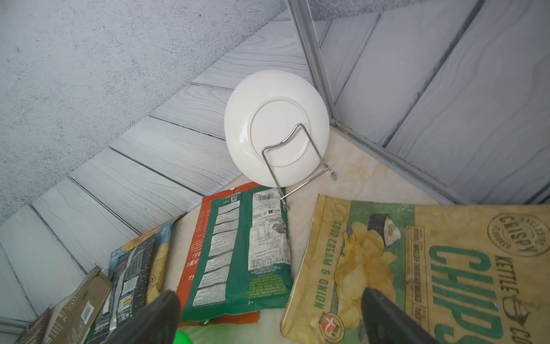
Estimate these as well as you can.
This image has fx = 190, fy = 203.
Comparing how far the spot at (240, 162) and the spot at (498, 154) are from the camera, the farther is the spot at (240, 162).
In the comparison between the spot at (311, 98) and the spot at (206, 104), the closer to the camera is the spot at (311, 98).
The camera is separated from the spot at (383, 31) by 32 centimeters.
